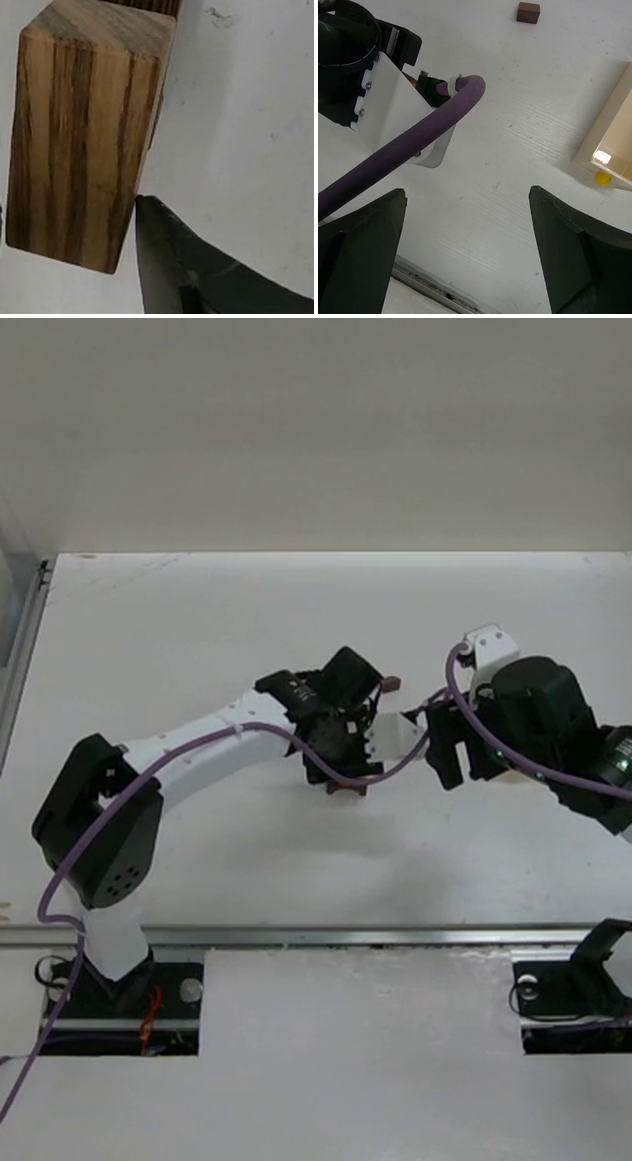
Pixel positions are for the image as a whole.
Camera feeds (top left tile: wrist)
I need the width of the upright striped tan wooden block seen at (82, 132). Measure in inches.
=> Just about 1.2 inches.
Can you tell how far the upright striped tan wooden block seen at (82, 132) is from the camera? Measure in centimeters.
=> It's about 11.7 centimeters away.
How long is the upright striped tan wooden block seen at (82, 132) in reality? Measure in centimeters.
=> I'd guess 6.4 centimeters.
